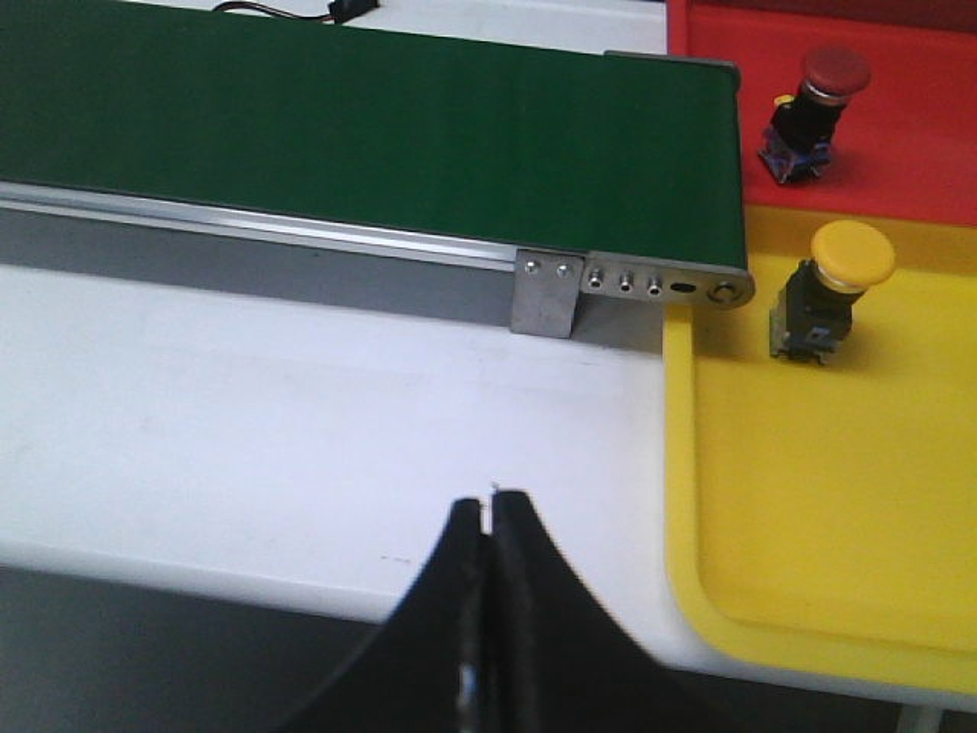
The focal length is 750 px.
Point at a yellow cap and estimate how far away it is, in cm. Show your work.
Location: (852, 252)
Endpoints: (812, 255), (893, 255)
Size in pixels = 893 - 812 = 81 px
Actual size ~ 3.6 cm
Depth = focal length * actual size / size in pixels = 750 * 3.6 / 81 = 33.3 cm
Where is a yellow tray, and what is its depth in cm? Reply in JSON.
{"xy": [822, 481], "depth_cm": 36.6}
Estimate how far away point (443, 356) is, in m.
0.405
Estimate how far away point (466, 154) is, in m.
0.390
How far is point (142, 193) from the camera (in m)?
0.368
